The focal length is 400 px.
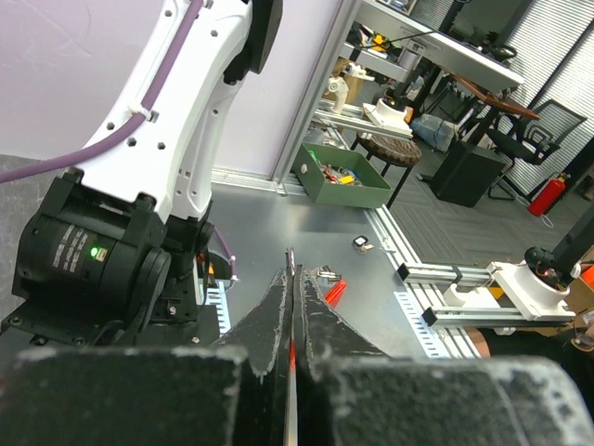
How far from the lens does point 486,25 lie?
4.238 metres

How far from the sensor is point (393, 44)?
90.1 centimetres

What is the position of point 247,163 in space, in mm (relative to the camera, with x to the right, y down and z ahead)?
(-110, -133, 896)

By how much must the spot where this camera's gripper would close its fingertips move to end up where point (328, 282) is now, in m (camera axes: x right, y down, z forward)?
(0.057, 0.090, 0.578)

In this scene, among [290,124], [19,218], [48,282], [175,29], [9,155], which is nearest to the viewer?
[48,282]

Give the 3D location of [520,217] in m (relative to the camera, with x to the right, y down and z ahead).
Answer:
(1.963, -0.045, 3.495)

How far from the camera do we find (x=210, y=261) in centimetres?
66.2

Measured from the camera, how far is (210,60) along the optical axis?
0.933 ft

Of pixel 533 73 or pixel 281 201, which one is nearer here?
pixel 281 201

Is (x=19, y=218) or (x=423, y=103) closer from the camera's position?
(x=19, y=218)

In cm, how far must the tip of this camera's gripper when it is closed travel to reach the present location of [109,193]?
15.9

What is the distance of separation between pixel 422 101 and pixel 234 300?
3.758 meters

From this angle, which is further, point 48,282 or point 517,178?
point 517,178

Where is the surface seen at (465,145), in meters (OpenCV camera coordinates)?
(1.291, -0.594, 3.057)

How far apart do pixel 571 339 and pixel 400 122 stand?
0.900 metres

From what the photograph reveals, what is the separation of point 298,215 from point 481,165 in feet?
8.742

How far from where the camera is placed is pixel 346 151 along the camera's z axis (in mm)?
1040

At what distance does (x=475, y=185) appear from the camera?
3.192 m

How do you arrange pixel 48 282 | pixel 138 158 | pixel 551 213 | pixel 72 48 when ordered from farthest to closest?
pixel 551 213 → pixel 72 48 → pixel 138 158 → pixel 48 282

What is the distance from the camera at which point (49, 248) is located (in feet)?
0.762

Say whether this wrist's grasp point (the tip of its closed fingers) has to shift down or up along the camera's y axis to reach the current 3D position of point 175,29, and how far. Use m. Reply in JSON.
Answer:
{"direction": "up", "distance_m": 0.156}

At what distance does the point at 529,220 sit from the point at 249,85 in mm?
3498

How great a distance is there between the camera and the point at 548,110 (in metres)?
3.605

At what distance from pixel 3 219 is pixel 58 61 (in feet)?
0.907

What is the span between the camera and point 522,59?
3985 mm

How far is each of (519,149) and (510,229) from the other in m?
0.818

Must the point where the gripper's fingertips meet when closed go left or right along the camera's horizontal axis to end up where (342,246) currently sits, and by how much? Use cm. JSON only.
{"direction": "right", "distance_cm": 9.7}
